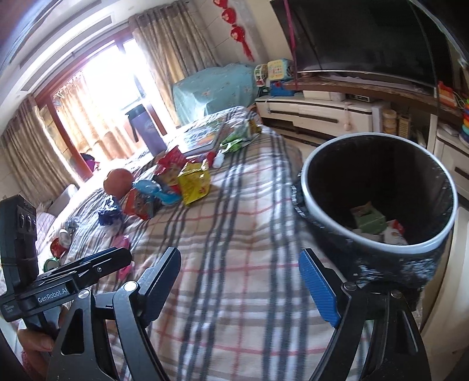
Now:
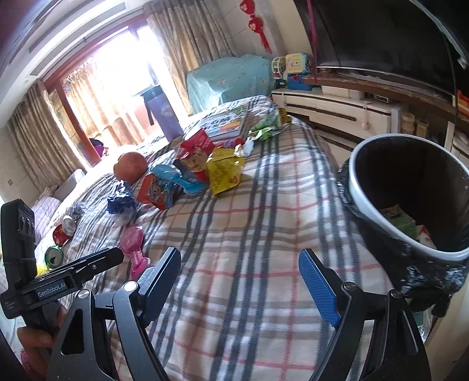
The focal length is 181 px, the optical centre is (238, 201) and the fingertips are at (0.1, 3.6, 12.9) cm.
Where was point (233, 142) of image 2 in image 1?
[206, 155]
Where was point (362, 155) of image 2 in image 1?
[320, 157]
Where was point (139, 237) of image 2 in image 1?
[126, 245]
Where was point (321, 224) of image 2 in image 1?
[272, 225]
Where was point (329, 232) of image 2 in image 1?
[278, 231]
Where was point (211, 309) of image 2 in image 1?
[180, 300]
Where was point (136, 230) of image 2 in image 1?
[123, 238]
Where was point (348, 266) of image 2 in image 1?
[293, 262]
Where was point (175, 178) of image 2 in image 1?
[154, 192]
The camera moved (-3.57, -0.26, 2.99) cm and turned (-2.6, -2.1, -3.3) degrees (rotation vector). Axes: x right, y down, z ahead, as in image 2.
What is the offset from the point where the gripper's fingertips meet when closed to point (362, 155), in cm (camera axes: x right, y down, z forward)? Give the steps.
Same point in image 1: (320, 157)
Lens distortion: too large to triangulate
Depth ≈ 18.2 cm
Right of the camera ≈ 15.5 cm
Down from the camera ≈ -5.8 cm
From the fingertips = (right, down, depth) - fingertips = (15.5, -5.8, 18.2) - (0.1, 3.6, 12.9) = (15.4, -9.4, 5.3) cm
Is that point where the fingertips would close? no
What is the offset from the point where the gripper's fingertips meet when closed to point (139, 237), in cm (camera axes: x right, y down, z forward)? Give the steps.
Same point in image 1: (126, 245)
Lens distortion: too large to triangulate
Depth ≈ 22.0 cm
Right of the camera ≈ -13.6 cm
Down from the camera ≈ 5.0 cm
From the fingertips = (right, down, depth) - fingertips = (-13.6, 5.0, 22.0) - (0.1, 3.6, 12.9) = (-13.7, 1.4, 9.1) cm
Is that point where the fingertips would close? no
